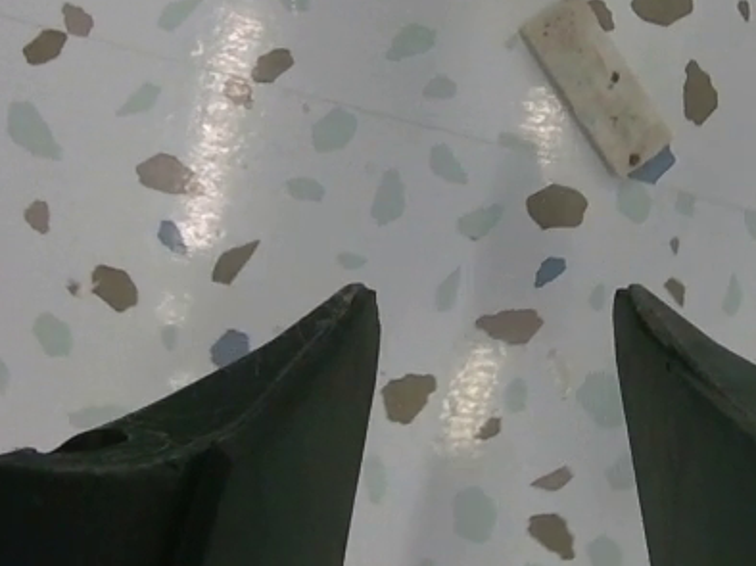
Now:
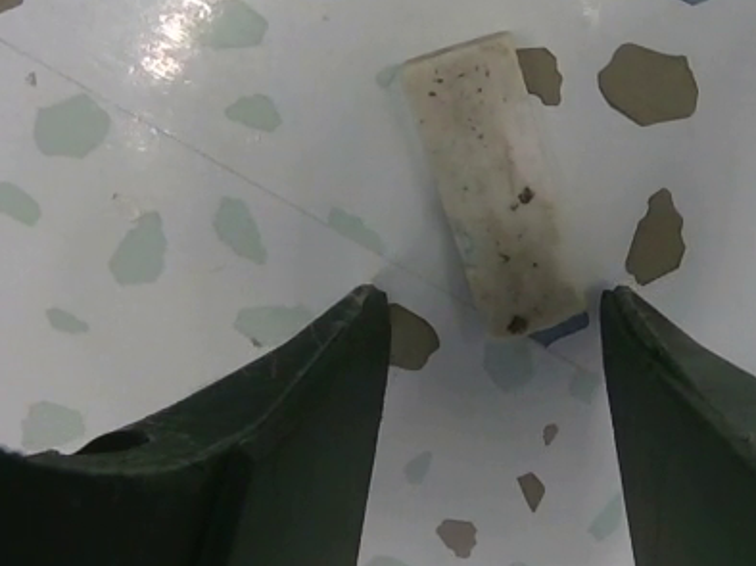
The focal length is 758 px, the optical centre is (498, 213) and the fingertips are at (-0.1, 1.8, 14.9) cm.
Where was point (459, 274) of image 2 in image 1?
[588, 144]
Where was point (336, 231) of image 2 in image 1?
[506, 147]
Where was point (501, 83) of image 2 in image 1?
[582, 17]
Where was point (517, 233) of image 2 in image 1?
[616, 101]
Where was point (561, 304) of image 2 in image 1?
[655, 137]
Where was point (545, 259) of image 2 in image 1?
[638, 113]
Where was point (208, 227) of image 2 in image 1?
[427, 168]
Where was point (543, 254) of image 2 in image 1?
[635, 109]
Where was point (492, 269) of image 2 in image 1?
[609, 129]
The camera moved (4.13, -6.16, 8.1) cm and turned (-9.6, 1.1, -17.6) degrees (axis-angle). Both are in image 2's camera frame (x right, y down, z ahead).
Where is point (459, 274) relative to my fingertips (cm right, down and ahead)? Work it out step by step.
Same point in image 1: (588, 144)
Lens distortion: small
Corrected for the turn = (588, 144) rotated by (9.6, -1.1, 17.6) degrees = (612, 45)
Parallax in y = 45 - 274 = -229 px
Pixels from centre = 45 - 213 = -168 px
Depth = (focal length * move down - pixels from centre * move ahead) / parallax = (758 * (-6.16) - (-168) * 8.1) / (-229) = (-4669.28 - (-1360.8)) / (-229) = -3308.48 / (-229) = 14.4 cm
Right of the camera = (x - centre x) * depth / focal length = (459 - 498) * 14.4 / 758 = -0.7 cm
Down from the camera = (y - centre y) * depth / focal length = (274 - 213) * 14.4 / 758 = 1.2 cm
From the fingertips = (right, down, depth) - fingertips = (-0.7, 1.2, 14.4) - (-0.1, 1.8, 14.9) = (-0.6, -0.6, -0.5) cm
Between the fingers? yes
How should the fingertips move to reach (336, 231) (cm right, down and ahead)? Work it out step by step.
Same point in image 1: (506, 147)
Lens distortion: small
Corrected for the turn = (506, 147) rotated by (9.6, -1.1, 17.6) degrees = (532, 21)
Parallax in y = 21 - 231 = -210 px
Pixels from centre = 21 - 213 = -192 px
Depth = (focal length * move down - pixels from centre * move ahead) / parallax = (758 * (-6.16) - (-192) * 8.1) / (-210) = (-4669.28 - (-1555.2)) / (-210) = -3114.08 / (-210) = 14.8 cm
Right of the camera = (x - centre x) * depth / focal length = (336 - 498) * 14.8 / 758 = -3.2 cm
Down from the camera = (y - centre y) * depth / focal length = (231 - 213) * 14.8 / 758 = 0.4 cm
From the fingertips = (right, down, depth) - fingertips = (-3.2, 0.4, 14.8) - (-0.1, 1.8, 14.9) = (-3.1, -1.4, -0.1) cm
Between the fingers? maybe
